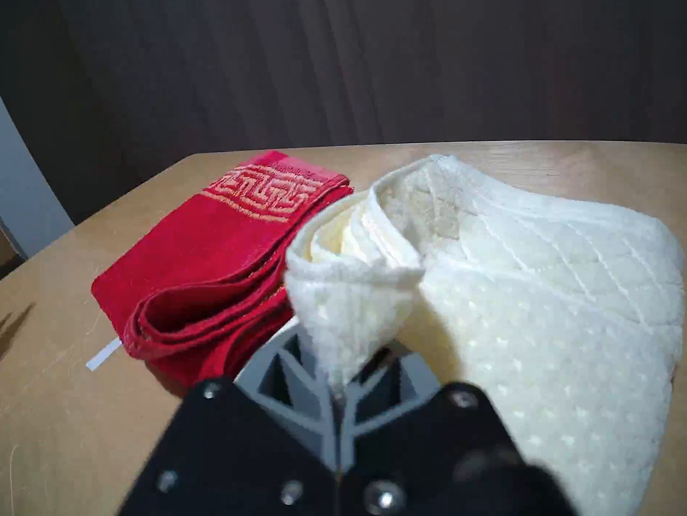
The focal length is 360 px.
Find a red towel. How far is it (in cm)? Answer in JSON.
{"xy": [199, 266], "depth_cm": 24.1}
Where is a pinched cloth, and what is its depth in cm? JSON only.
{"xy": [346, 317], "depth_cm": 9.3}
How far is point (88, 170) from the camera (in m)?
1.905
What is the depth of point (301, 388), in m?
0.085
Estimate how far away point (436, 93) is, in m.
0.924
